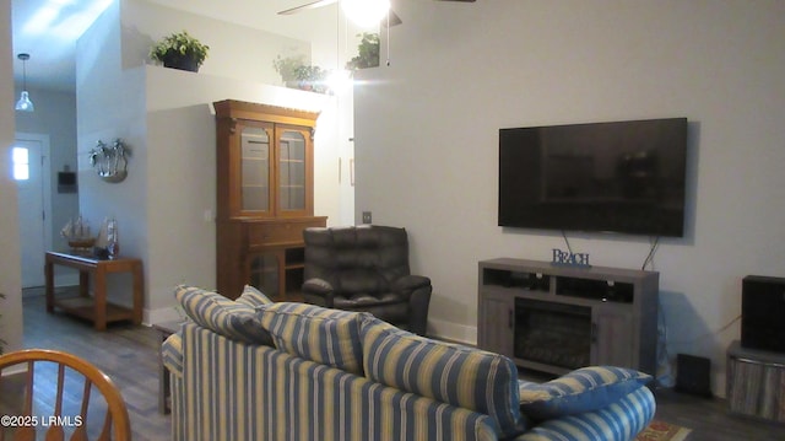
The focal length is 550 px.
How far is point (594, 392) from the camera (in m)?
1.573
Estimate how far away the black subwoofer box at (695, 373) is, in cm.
354.3
